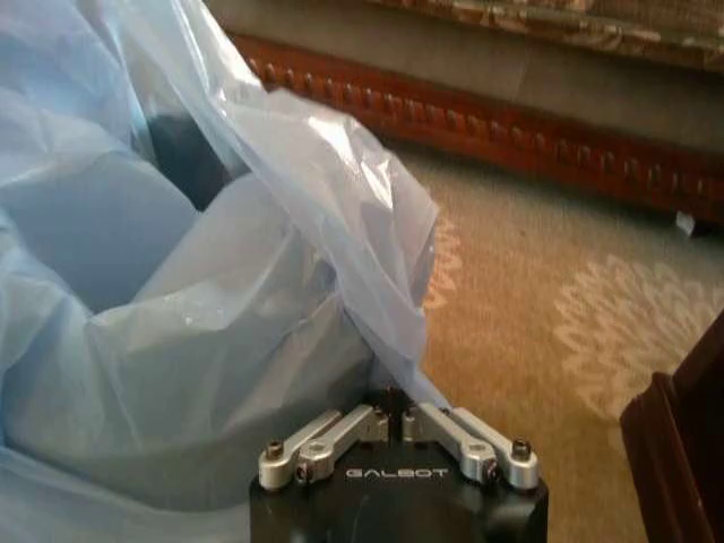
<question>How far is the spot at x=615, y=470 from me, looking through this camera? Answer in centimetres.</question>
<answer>43 centimetres</answer>
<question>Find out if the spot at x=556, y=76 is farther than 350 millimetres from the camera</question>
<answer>Yep</answer>
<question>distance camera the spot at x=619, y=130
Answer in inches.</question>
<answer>25 inches</answer>
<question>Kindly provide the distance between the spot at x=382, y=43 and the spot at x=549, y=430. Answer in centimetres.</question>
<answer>54 centimetres</answer>
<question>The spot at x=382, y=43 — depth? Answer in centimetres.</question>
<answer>66 centimetres</answer>
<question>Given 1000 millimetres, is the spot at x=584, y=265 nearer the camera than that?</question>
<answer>Yep</answer>
